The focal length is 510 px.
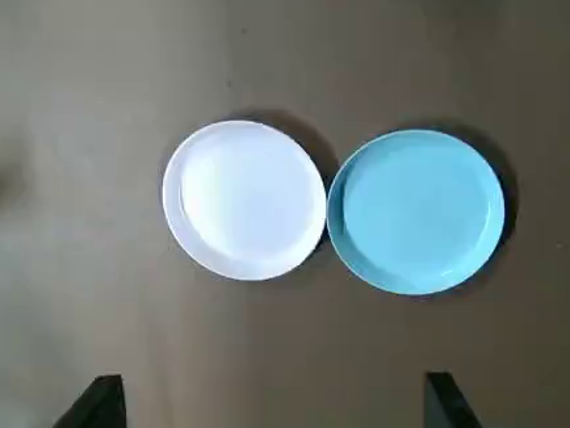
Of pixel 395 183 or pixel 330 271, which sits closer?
pixel 395 183

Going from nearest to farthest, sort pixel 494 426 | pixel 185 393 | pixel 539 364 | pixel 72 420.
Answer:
pixel 72 420 → pixel 539 364 → pixel 494 426 → pixel 185 393

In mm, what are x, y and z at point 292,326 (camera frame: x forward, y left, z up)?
(621, -9, -136)

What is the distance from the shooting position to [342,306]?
1.966ft

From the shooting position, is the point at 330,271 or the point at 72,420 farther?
the point at 330,271

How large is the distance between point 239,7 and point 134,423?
1.856 ft

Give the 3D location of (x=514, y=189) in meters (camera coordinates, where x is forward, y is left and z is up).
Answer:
(0.516, -0.238, 0.025)

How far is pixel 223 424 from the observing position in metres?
0.692

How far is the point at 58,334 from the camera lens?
2.268ft

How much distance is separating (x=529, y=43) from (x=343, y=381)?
43.6 cm

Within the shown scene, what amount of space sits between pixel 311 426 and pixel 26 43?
1.874 ft

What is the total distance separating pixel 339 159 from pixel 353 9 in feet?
0.495

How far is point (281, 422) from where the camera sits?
67.3cm

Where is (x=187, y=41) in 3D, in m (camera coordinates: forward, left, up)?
(0.528, 0.101, 0.180)

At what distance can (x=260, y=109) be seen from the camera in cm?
53.8

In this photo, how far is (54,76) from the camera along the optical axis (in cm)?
56.9

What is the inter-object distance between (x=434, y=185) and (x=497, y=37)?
157mm

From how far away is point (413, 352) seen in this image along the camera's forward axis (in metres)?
0.603

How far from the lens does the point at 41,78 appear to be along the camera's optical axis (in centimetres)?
57.2

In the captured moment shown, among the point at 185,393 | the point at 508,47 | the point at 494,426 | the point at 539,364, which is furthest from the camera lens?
the point at 185,393

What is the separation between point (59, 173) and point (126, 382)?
0.293 m

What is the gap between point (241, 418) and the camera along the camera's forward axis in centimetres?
68.3

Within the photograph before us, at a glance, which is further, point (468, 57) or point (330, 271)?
point (330, 271)
